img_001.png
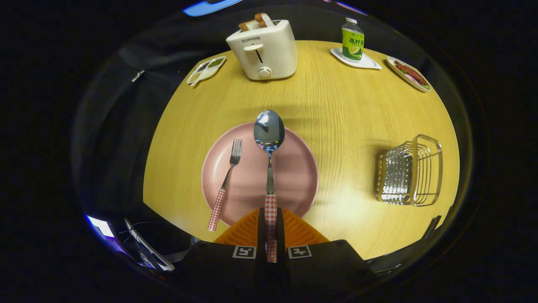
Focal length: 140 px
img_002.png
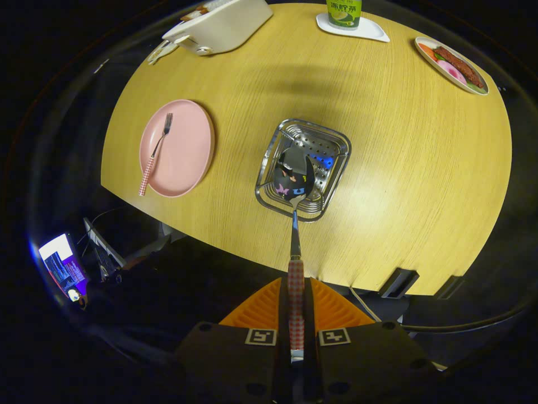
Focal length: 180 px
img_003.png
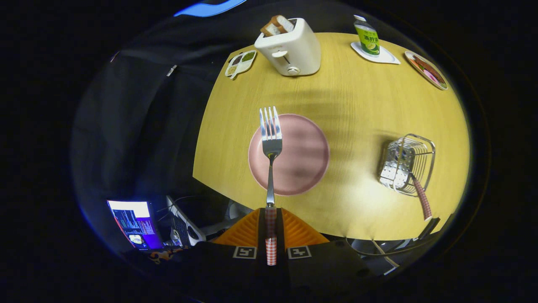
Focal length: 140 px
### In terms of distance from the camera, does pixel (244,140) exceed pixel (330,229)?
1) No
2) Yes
2

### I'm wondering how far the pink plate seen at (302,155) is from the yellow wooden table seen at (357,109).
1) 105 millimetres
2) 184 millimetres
2

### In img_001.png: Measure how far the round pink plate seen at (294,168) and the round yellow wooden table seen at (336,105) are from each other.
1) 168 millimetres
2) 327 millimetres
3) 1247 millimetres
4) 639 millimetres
1

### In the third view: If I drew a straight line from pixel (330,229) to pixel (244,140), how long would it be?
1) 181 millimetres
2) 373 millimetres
2

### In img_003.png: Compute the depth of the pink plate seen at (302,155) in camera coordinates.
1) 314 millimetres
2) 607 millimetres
1

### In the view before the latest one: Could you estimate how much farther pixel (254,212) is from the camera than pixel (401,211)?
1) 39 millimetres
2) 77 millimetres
2

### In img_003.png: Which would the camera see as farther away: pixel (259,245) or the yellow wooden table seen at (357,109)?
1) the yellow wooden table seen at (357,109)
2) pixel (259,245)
1

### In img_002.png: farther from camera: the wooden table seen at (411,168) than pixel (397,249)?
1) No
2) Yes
1

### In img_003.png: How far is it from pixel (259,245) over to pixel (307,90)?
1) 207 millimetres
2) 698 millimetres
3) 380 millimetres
3

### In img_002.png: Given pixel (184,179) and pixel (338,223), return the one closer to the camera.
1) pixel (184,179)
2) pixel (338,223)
2

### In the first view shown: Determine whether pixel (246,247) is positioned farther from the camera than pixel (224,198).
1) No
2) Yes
1

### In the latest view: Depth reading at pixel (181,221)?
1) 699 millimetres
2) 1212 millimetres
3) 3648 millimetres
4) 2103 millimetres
1

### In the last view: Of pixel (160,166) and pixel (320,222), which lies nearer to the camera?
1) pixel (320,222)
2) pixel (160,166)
1

